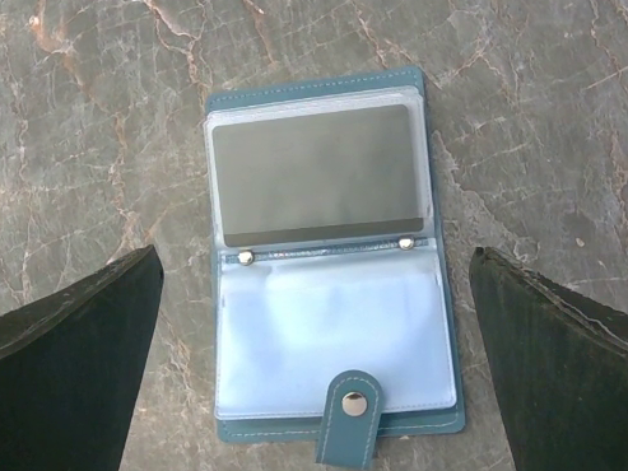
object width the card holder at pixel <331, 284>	10.1 cm
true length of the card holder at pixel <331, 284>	16.5 cm
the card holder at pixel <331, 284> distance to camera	23.4 cm
